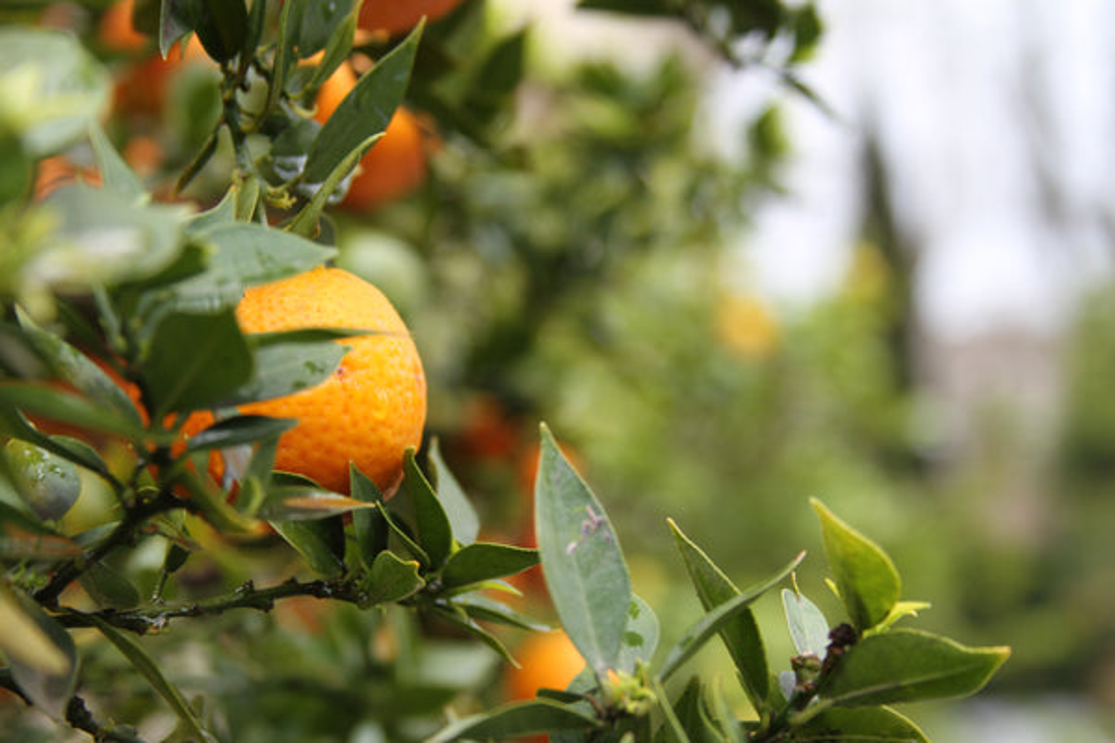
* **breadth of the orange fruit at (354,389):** 2.4 in
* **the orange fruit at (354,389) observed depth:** 14.6 in
